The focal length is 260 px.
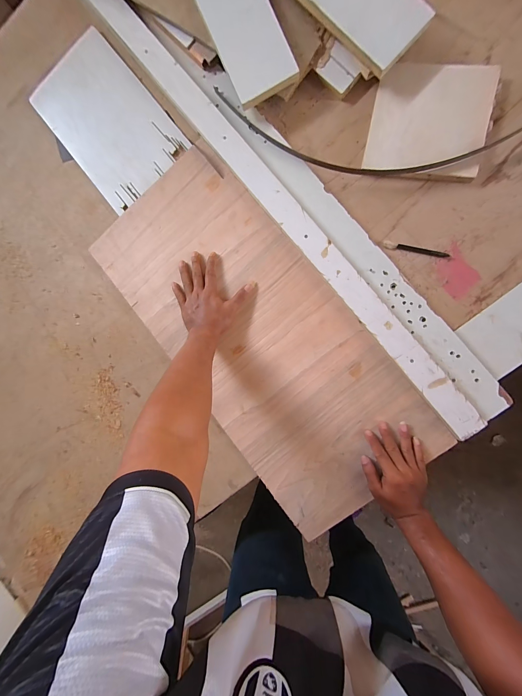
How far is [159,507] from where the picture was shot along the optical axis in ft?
0.748

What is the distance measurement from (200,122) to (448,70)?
46.7 cm

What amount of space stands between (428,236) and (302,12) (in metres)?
0.475

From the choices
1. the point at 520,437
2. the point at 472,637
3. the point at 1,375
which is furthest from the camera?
the point at 520,437

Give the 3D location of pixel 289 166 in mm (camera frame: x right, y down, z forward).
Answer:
(57, -362, 520)

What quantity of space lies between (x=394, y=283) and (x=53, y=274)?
0.769 meters

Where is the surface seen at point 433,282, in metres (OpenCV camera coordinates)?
(0.330, -0.126, 0.502)

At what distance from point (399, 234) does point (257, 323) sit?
325 mm

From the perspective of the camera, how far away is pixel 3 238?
0.651 metres

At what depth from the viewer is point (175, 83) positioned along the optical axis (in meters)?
0.531

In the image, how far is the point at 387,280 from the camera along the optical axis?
50.1 cm

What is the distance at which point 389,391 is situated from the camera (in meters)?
0.505

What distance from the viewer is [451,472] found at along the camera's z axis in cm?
118.4

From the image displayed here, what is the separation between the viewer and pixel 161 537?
0.700ft

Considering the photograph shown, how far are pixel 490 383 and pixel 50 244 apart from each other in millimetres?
979

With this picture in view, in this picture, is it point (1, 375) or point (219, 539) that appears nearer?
point (1, 375)

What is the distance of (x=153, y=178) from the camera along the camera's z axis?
1.908 feet

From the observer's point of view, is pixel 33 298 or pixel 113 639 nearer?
pixel 113 639

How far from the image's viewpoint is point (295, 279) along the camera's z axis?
1.741 feet

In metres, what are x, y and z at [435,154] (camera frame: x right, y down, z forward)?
(0.314, -0.348, 0.470)

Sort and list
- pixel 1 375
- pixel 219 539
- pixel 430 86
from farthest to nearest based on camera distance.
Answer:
pixel 219 539, pixel 1 375, pixel 430 86

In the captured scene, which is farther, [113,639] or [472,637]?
[472,637]

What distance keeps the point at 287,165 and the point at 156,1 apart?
0.422 m
